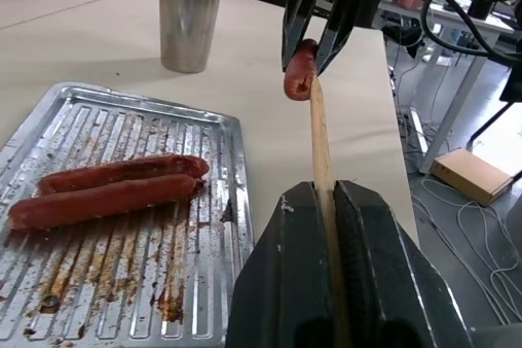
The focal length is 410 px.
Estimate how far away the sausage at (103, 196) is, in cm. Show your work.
True span ~ 1.5 cm
Endpoints: (102, 186), (107, 215)
Span in the image = sqrt((107 - 102)**2 + (215 - 186)**2) = 29 px
Depth = focal length * true span / span in the image = 410 * 1.5 / 29 = 21.2 cm
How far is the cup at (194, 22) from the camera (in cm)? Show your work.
True span ~ 5.3 cm
Endpoints: (160, 22), (215, 22)
Span in the image = 215 - 160 = 55 px
Depth = focal length * true span / span in the image = 410 * 5.3 / 55 = 39.5 cm
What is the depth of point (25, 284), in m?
0.168
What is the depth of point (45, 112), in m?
0.271
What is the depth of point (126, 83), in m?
0.352
